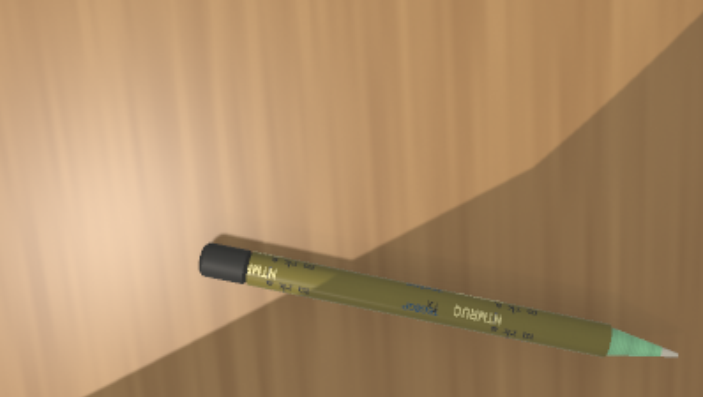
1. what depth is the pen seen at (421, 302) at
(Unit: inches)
8.0 in.
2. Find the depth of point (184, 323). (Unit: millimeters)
219 mm.
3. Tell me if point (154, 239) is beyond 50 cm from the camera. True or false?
False.
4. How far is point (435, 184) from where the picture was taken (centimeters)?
20.4 cm.
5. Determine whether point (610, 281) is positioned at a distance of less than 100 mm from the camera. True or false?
False.
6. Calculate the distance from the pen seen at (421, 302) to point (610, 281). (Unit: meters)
0.046 m.
